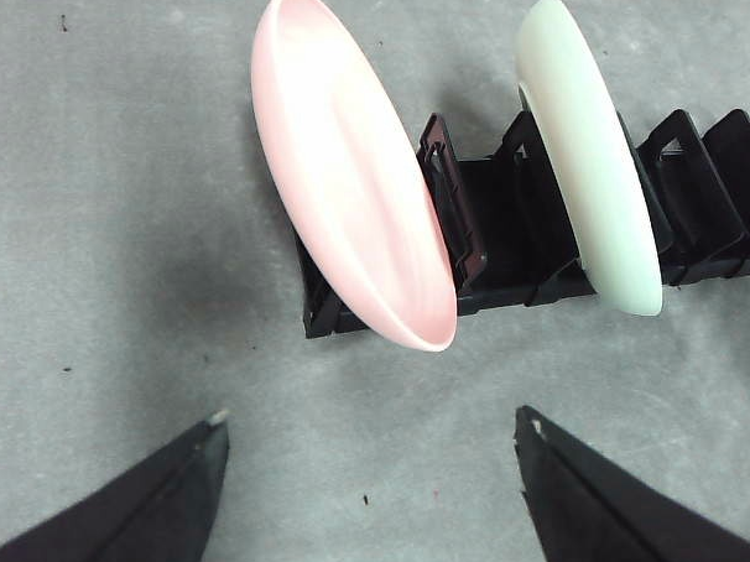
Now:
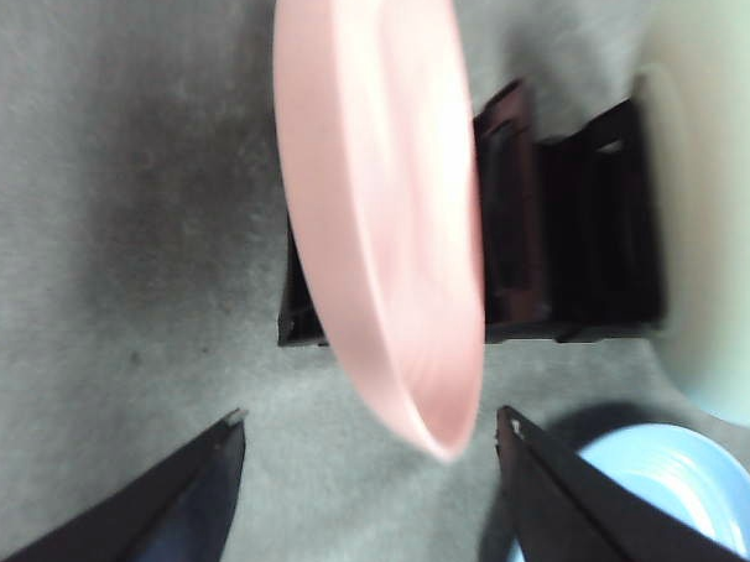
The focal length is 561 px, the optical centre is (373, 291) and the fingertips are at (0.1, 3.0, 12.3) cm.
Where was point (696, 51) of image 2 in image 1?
[530, 64]
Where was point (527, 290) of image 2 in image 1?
[472, 252]
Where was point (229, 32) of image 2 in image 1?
[235, 135]
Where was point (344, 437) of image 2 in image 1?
[369, 397]
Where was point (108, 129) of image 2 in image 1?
[164, 211]
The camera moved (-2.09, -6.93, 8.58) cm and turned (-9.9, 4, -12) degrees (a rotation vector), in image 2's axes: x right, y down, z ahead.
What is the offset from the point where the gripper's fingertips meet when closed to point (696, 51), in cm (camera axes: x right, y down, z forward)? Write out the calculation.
In image 1: (530, 64)
Lens distortion: small
Corrected for the turn = (530, 64) rotated by (9.9, -4, 12) degrees = (557, -14)
Disparity in x = 557 - 696 = -139 px
Pixels from centre = 557 - 373 = 184 px
Depth = (focal length * move right - pixels from centre * move ahead) / disparity = (561 * (-2.09) - 184 * 8.58) / (-139) = (-1172.49 - 1578.72) / (-139) = -2751.21 / (-139) = 19.8 cm
Right of the camera = (x - centre x) * depth / focal length = (696 - 373) * 19.8 / 561 = 11.4 cm
Down from the camera = (y - centre y) * depth / focal length = (51 - 291) * 19.8 / 561 = -8.5 cm
Offset = (right, down, depth) - fingertips = (11.4, -8.5, 19.8) - (0.1, 3.0, 12.3) = (11.3, -11.5, 7.5) cm
If I closed now, would that point be between the fingertips? no
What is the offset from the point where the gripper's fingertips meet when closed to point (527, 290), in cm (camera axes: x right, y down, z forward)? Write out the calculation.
In image 1: (472, 252)
Lens distortion: small
Corrected for the turn = (472, 252) rotated by (9.9, -4, 12) degrees = (450, 172)
Disparity in y = 172 - 290 = -118 px
Pixels from centre = 172 - 291 = -119 px
Depth = (focal length * move down - pixels from centre * move ahead) / disparity = (561 * (-6.93) - (-119) * 8.58) / (-118) = (-3887.73 - (-1021.02)) / (-118) = -2866.71 / (-118) = 24.3 cm
Right of the camera = (x - centre x) * depth / focal length = (527 - 373) * 24.3 / 561 = 6.7 cm
Down from the camera = (y - centre y) * depth / focal length = (290 - 291) * 24.3 / 561 = 0.0 cm
Offset = (right, down, depth) - fingertips = (6.7, 0.0, 24.3) - (0.1, 3.0, 12.3) = (6.6, -3.0, 12.0) cm
If I closed now, would that point be between the fingertips? no
